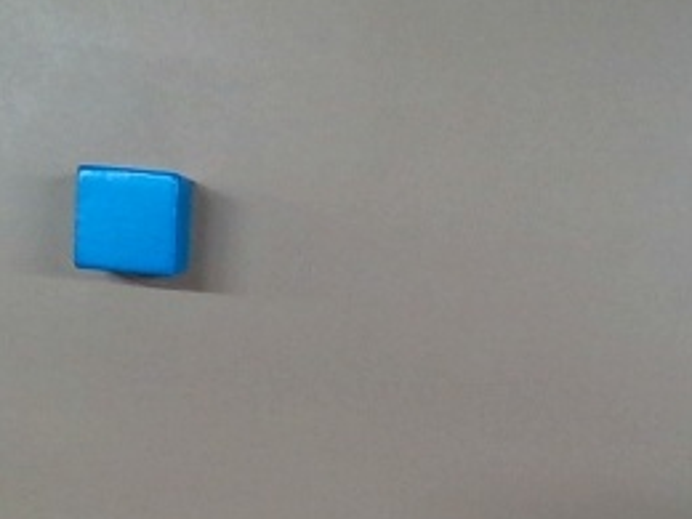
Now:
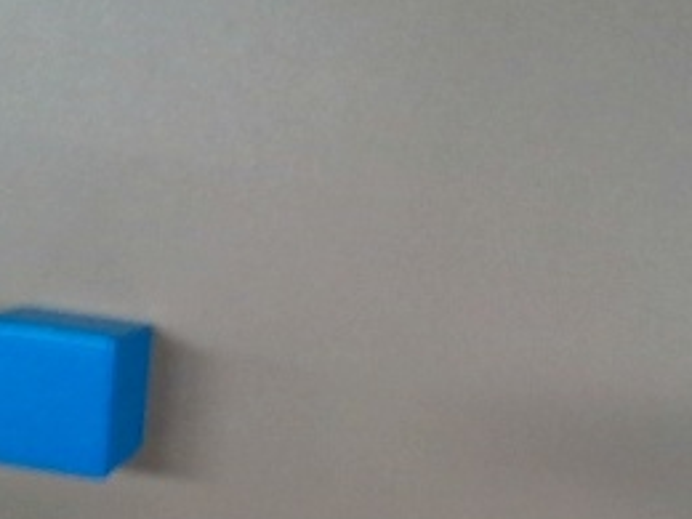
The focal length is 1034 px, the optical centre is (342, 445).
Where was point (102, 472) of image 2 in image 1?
[171, 274]
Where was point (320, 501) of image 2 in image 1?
[321, 303]
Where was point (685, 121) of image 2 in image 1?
[556, 17]
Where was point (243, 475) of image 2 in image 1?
[264, 287]
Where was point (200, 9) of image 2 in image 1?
out of view
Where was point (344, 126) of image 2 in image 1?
[325, 31]
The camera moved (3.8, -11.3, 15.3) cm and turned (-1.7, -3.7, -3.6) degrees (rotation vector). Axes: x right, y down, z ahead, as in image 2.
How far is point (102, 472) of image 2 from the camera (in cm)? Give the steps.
Match in image 1: (171, 274)
Lens distortion: small
Corrected for the turn = (171, 274) rotated by (1.7, 3.7, 3.6) degrees = (250, 236)
Shift in y = 236 − 472 = -236 px
Pixels from centre = 236 − 445 = -209 px
Depth = (focal length × move down − pixels from centre × move ahead) ÷ shift = (1034 × (-11.3) − (-209) × 15.3) ÷ (-236) = (-11684.2 − (-3197.7)) ÷ (-236) = -8486.5 ÷ (-236) = 36.0 cm
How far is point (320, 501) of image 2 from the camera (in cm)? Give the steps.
Match in image 1: (321, 303)
Lens distortion: small
Corrected for the turn = (321, 303) rotated by (1.7, 3.7, 3.6) degrees = (398, 273)
Shift in y = 273 − 501 = -228 px
Pixels from centre = 273 − 445 = -172 px
Depth = (focal length × move down − pixels from centre × move ahead) ÷ shift = (1034 × (-11.3) − (-172) × 15.3) ÷ (-228) = (-11684.2 − (-2631.6)) ÷ (-228) = -9052.6 ÷ (-228) = 39.7 cm
